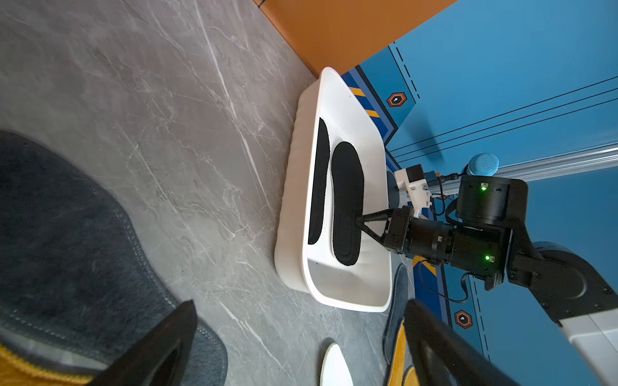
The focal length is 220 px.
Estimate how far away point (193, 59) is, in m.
0.260
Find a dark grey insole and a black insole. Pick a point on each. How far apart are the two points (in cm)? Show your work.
Dark grey insole: at (84, 296), depth: about 15.4 cm
Black insole: at (346, 169), depth: about 45.9 cm
Gap across the image: about 27.3 cm
Depth gap = 45.9 - 15.4 = 30.5 cm
Total distance = sqrt(gap across the image^2 + depth gap^2) = sqrt(27.3^2 + 30.5^2) = 40.9 cm
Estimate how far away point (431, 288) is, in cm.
72.4
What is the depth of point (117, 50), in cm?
20.1
